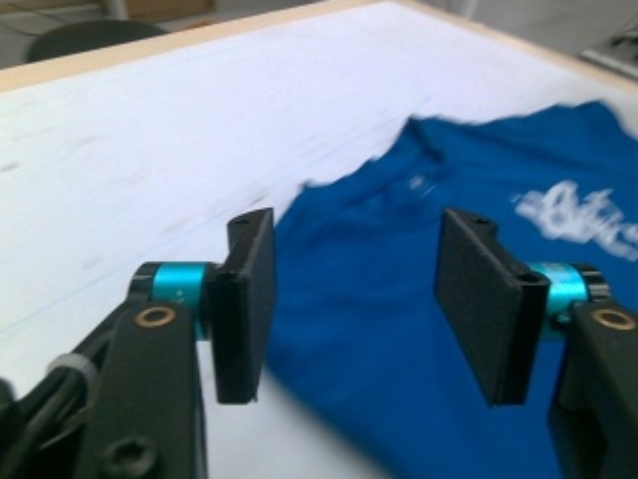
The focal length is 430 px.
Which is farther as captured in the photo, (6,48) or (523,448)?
(6,48)

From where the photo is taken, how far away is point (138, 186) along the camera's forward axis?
26.2 cm

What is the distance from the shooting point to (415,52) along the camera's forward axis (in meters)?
0.481

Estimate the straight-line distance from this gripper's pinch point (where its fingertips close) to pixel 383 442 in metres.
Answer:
0.090

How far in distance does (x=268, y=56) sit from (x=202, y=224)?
245mm

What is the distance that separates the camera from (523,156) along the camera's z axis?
12.99 inches

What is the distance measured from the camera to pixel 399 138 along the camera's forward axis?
1.070 feet

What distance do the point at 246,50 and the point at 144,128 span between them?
0.168 meters

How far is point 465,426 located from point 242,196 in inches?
6.84

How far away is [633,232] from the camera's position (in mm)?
284

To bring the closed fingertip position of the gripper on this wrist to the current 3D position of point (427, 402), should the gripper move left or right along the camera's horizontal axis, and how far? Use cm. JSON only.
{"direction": "right", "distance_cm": 3.6}

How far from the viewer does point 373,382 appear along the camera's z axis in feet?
0.607

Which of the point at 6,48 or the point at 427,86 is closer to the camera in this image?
the point at 427,86

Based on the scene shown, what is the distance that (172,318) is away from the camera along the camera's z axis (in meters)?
0.070

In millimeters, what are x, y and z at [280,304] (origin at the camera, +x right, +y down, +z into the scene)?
(-19, 31, 207)

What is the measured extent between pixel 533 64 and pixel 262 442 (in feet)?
1.688

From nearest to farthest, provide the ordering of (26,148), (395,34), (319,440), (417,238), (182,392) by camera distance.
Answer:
(182,392) < (319,440) < (417,238) < (26,148) < (395,34)

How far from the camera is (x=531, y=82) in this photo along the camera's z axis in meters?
0.462

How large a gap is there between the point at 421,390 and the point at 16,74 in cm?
37.8

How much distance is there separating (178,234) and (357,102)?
21.3 centimetres

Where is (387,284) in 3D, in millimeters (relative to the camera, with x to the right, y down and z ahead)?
(36, 23, 227)

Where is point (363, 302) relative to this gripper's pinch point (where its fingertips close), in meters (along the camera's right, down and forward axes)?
(0.013, 0.024, 0.101)

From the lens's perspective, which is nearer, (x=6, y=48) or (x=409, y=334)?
(x=409, y=334)

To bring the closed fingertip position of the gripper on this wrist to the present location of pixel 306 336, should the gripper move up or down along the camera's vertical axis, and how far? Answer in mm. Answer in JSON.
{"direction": "down", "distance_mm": 35}

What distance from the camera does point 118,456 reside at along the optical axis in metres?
0.047

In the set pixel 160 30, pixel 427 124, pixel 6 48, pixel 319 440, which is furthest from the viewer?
pixel 6 48

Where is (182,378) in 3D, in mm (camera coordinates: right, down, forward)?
(-18, 19, 58)
